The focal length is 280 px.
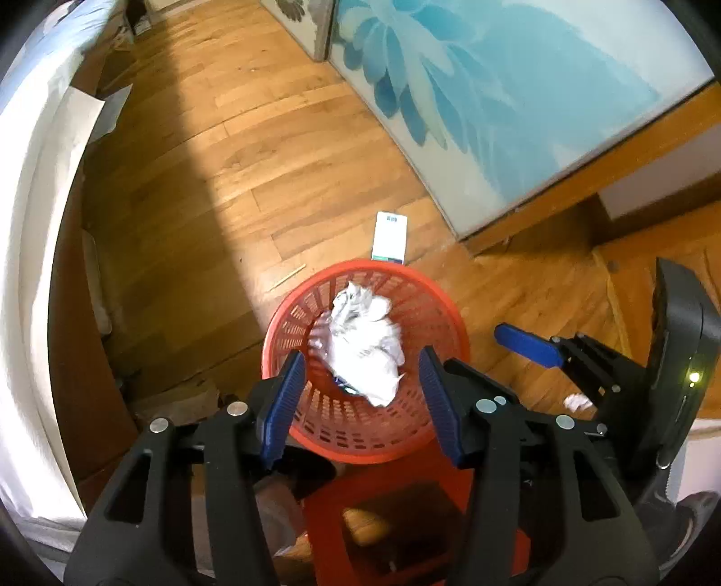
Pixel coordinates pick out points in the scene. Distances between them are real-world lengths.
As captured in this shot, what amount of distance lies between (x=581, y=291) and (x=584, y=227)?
0.847 ft

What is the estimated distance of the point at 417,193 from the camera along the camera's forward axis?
66.5cm

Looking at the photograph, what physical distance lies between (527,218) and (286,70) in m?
0.902

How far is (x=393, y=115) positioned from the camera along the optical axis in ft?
1.975

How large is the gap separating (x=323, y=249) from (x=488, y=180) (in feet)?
1.249

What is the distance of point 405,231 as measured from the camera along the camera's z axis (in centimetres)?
63.5

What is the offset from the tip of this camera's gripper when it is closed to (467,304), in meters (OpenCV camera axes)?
(0.260, -0.003, 0.495)

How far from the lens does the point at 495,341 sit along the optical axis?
618 millimetres

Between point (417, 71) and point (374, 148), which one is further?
point (374, 148)

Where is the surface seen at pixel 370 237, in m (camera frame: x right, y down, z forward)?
(0.025, -0.123, 0.628)

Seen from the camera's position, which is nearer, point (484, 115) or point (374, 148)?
point (484, 115)

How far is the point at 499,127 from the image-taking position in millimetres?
366

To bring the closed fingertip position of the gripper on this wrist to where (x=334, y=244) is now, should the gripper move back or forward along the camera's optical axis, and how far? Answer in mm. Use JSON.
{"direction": "forward", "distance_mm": 485}

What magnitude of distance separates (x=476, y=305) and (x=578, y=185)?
387 mm

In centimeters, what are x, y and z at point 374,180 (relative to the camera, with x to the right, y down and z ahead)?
(3.9, -27.6, 65.8)

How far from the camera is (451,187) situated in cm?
58.0

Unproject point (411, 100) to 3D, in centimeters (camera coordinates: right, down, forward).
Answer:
(11.8, -43.1, 51.2)

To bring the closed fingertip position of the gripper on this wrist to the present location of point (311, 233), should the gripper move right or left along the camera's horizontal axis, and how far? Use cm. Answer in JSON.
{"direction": "left", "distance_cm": 10.9}

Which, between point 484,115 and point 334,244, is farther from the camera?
point 334,244

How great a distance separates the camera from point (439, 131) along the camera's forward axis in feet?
1.647

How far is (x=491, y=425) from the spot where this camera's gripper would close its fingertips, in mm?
77

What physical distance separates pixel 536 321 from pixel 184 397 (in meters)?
0.920

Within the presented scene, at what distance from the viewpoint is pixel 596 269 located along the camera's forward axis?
0.733 m

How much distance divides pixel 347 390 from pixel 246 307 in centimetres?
28.2

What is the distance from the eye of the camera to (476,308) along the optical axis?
62.7cm
